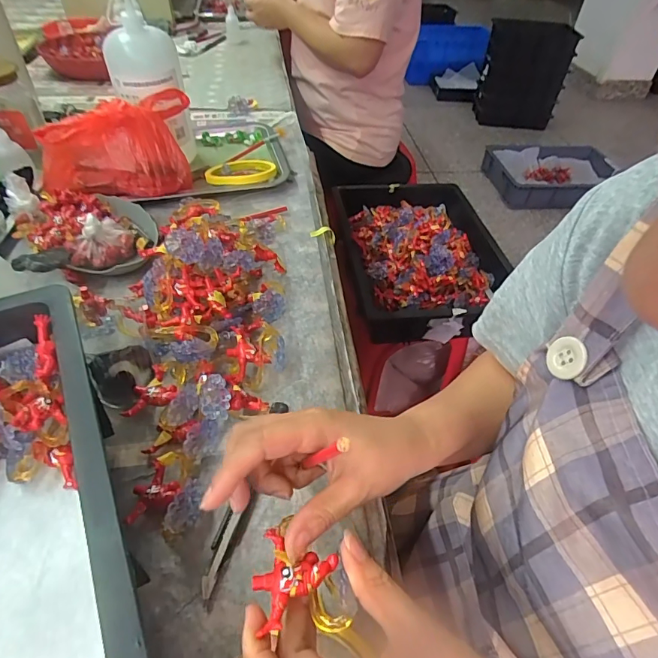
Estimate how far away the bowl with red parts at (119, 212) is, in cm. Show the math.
Opposite edges: (132, 201), (105, 276)
Physical size: about 9.3 cm
Size in pixels = sqrt((132 - 105)^2 + (276 - 201)^2) = 80 px
Focal length: about 440 px
Distance from the camera = focal length * physical size / size in pixels = 440 * 9.3 / 80 = 51.2 cm
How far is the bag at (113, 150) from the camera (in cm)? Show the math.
Opposite edges: (33, 134), (188, 108)
Physical size: about 20.5 cm
Size in pixels = sqrt((188 - 33)^2 + (134 - 108)^2) = 157 px
Distance from the camera = focal length * physical size / size in pixels = 440 * 20.5 / 157 = 57.5 cm
